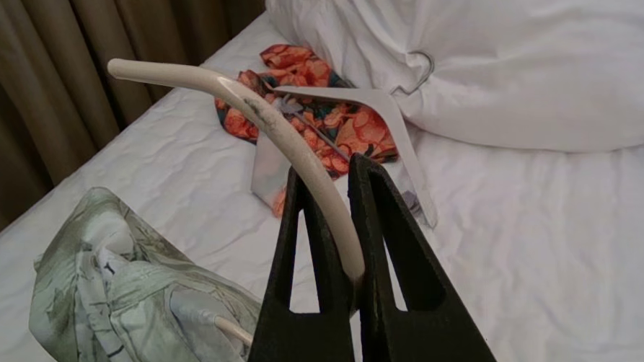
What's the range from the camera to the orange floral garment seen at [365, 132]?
I'd estimate 84.7 centimeters.
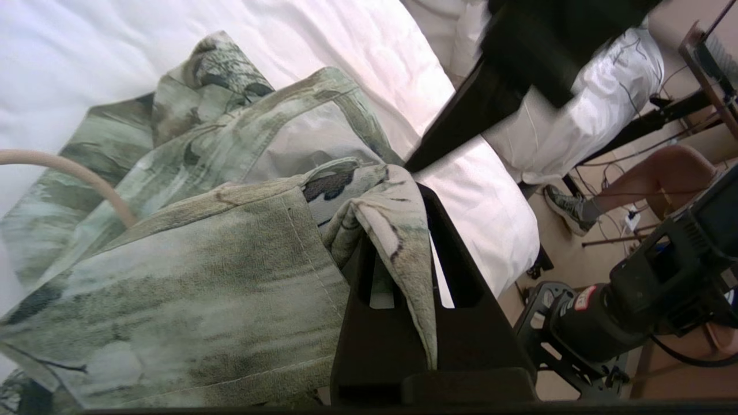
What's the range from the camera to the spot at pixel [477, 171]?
I'd estimate 50.9 centimeters.
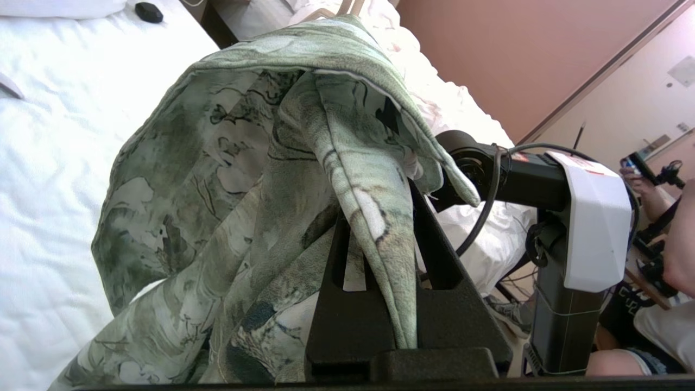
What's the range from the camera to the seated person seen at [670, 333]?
I'd estimate 124.1 centimeters.
